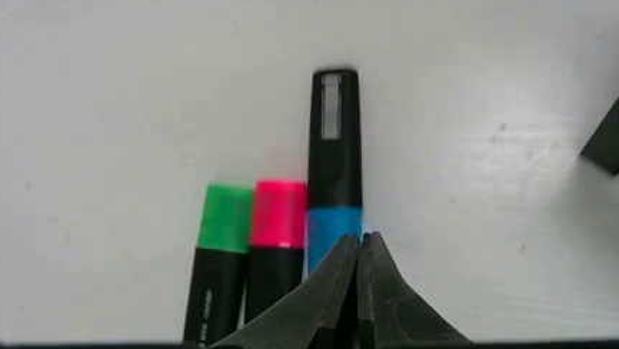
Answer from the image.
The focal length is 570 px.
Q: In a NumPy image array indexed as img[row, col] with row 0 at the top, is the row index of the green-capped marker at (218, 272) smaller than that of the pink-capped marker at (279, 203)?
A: no
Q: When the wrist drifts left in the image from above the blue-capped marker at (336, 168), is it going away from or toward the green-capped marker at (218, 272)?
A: toward
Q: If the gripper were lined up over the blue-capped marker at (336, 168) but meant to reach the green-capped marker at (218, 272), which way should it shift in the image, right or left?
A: left
